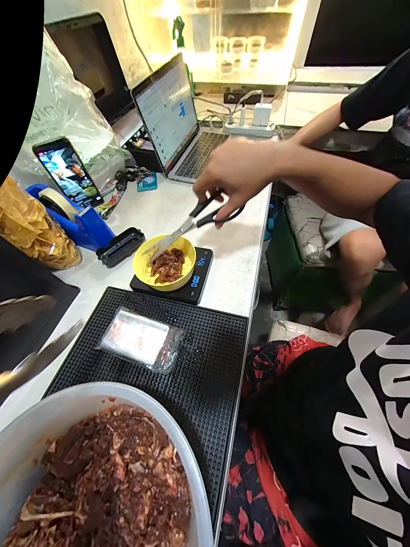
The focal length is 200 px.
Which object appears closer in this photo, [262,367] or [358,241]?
[262,367]

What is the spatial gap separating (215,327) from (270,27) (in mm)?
1017

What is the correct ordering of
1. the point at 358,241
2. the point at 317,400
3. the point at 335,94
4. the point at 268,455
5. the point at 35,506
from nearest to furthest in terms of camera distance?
the point at 35,506 < the point at 317,400 < the point at 268,455 < the point at 358,241 < the point at 335,94

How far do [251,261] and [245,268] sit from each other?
22 mm

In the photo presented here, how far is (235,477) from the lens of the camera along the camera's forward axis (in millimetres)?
388

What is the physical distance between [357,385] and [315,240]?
0.625 metres

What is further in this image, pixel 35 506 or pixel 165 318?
pixel 165 318

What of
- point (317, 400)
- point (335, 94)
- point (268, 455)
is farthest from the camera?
point (335, 94)

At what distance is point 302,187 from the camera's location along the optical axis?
299mm

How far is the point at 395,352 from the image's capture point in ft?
0.714

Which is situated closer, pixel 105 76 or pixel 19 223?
pixel 19 223

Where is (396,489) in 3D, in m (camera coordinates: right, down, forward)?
(0.157, 0.177, 0.161)

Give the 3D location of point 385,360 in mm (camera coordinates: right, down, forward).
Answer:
(207, 99, 225)

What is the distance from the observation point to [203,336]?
349 mm

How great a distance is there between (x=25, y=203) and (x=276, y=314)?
112.5cm

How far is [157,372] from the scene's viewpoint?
319 mm

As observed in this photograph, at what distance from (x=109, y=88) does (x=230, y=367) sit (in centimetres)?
95.9

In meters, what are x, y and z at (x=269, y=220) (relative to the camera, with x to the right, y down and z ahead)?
(0.400, -0.329, 1.214)

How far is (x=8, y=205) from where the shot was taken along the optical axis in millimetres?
319

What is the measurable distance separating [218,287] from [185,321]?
95 mm

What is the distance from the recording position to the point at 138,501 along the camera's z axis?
21.6 cm

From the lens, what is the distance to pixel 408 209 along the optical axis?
0.268 meters

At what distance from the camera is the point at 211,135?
2.412 feet
